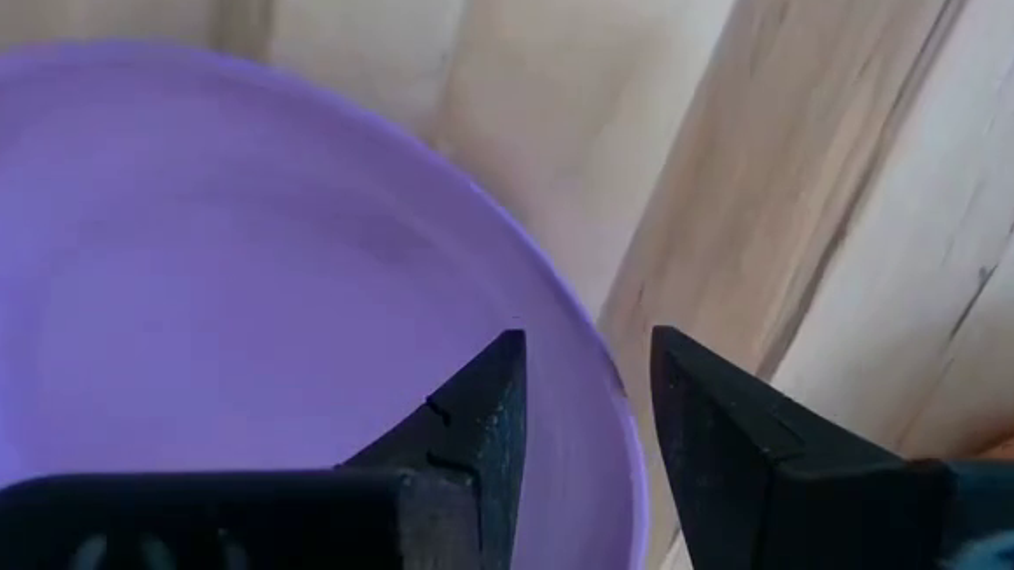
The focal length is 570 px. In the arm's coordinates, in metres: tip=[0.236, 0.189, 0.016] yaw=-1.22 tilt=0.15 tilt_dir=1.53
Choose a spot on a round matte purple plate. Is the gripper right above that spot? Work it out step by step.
Round matte purple plate: at (249, 270)
Where the gripper would land: (594, 311)
Error right in the picture ≈ -0.081 m
Error up in the picture ≈ 0.007 m
Picture right, in the arm's axes = (cos(yaw), sin(yaw)) = (cos(-1.22), sin(-1.22)) = (0.344, -0.939)
Picture up, in the arm's axes = (-sin(yaw), cos(yaw)) = (0.939, 0.344)
Move = error right × picture right + error up × picture up = -0.081 × (0.344, -0.939) + 0.007 × (0.939, 0.344) = (-0.021, 0.078) m
New position = tip + move = (0.236, 0.189) + (-0.021, 0.078) = (0.215, 0.267) m
Length of the move = √((-0.021)² + 0.078²) = 0.081 m
Lined up (within 0.02 m)? 0.081 ≥ 0.02, so no
